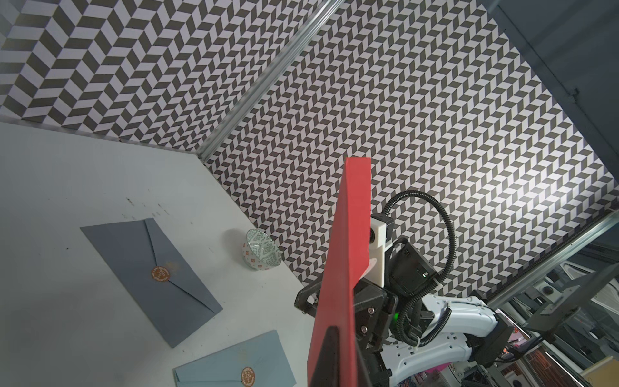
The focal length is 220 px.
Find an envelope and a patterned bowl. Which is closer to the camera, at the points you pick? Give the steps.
Envelope: pixel (134, 246), depth: about 37.8 cm
Patterned bowl: pixel (261, 261), depth: about 53.7 cm
Depths: 37.8 < 53.7
Closer: envelope
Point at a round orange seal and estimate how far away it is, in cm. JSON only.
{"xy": [160, 273], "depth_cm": 38.2}
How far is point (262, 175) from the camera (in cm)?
76.8
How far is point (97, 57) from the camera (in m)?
0.38
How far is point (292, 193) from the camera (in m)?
0.77
